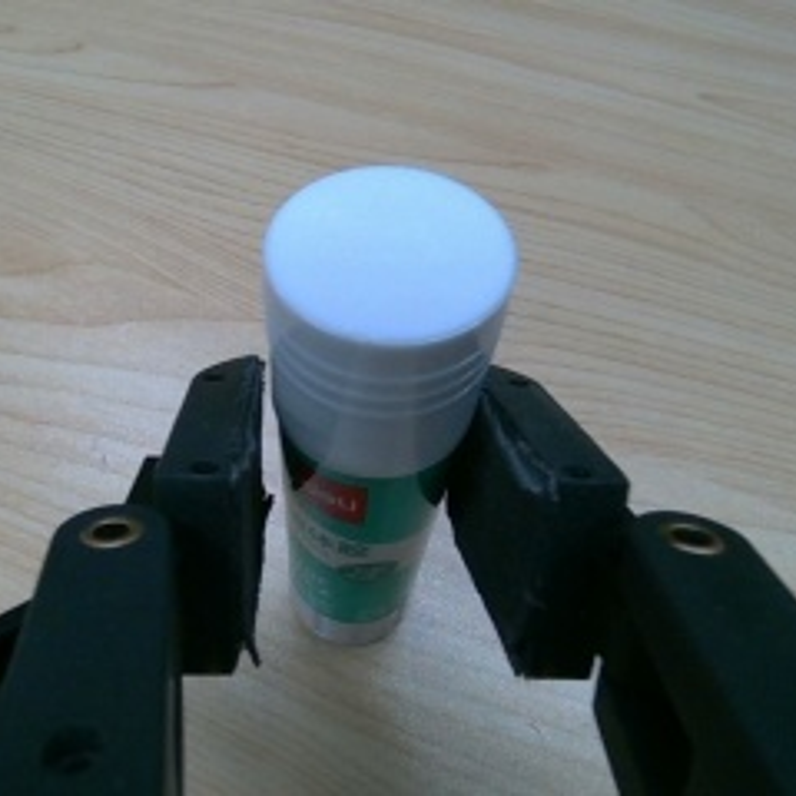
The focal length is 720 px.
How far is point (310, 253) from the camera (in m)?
0.075
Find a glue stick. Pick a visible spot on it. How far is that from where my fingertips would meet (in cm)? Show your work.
Where the fingertips would meet: at (357, 439), depth ≈ 11.2 cm
Glue stick: at (386, 247), depth ≈ 7.6 cm
Forward = object depth − fingertip depth = 7.6 − 11.2 = -3.6 cm
Right of the fingertips ≈ 0.0 cm
Down from the fingertips ≈ -2.2 cm
Total distance = √(forward² + right² + down²) = √((-3.6)² + 0.0² + (-2.2)²) = 4.2 cm
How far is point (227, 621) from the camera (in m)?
0.080
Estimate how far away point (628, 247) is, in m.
0.208
